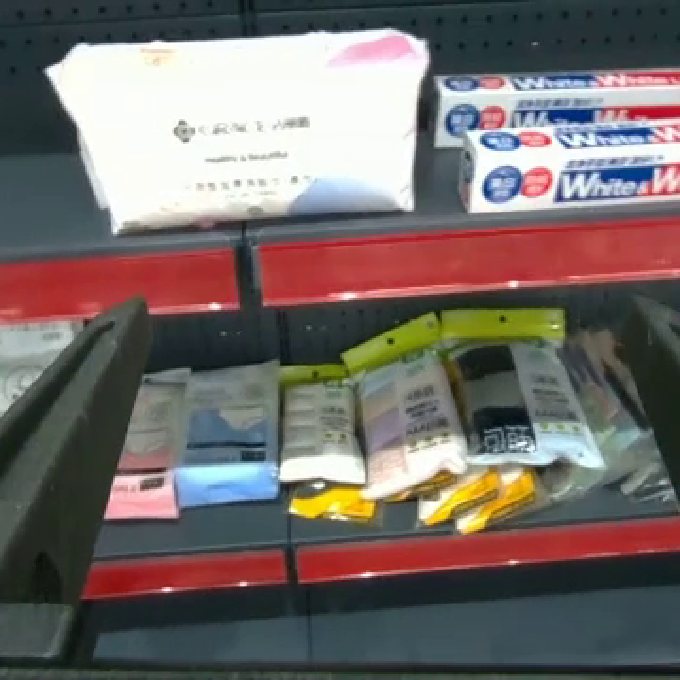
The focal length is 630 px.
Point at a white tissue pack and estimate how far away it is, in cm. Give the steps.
Position in the image: (242, 129)
Opposite edges: (77, 140), (415, 123)
Apparent span = √((415 - 77)² + (140 - 123)²) = 338 px
True span ≈ 20.1 cm
Distance = focal length · true span / apparent span = 630 · 20.1 / 338 = 37.5 cm
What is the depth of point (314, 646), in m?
1.004
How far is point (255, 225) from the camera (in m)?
0.417
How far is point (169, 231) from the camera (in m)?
0.416
